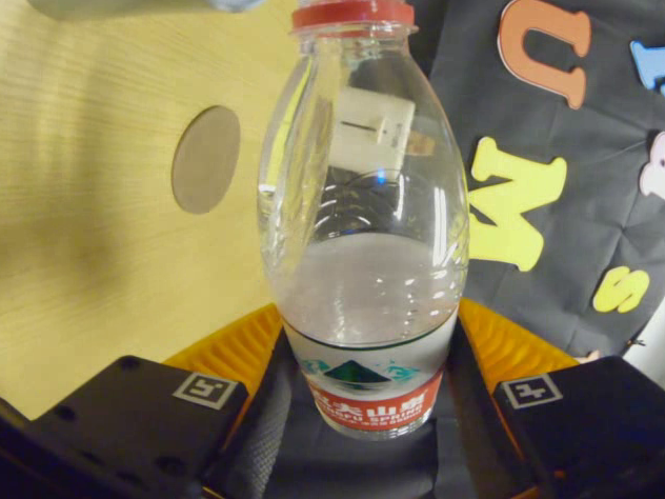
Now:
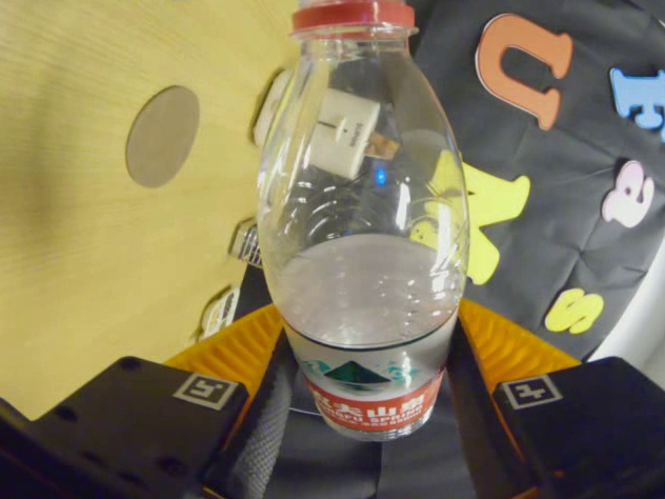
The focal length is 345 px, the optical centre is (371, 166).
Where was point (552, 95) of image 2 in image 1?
[578, 73]
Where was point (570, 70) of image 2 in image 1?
[591, 46]
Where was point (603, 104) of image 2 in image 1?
[628, 78]
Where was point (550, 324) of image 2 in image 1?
[598, 305]
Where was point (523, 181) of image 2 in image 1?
[559, 163]
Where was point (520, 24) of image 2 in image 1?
[536, 6]
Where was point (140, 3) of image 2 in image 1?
[167, 22]
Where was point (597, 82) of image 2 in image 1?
[619, 57]
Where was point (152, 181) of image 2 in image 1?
[200, 207]
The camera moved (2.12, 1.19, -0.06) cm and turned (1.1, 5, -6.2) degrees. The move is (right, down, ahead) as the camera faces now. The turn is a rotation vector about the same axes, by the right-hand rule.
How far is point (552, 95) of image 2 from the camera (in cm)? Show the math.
In image 1: (578, 73)
Lens distortion: too large to triangulate
Depth by eye ~ 89.8 cm
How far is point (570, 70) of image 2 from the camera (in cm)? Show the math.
In image 1: (591, 46)
Lens distortion: too large to triangulate
Depth by eye ~ 91.3 cm
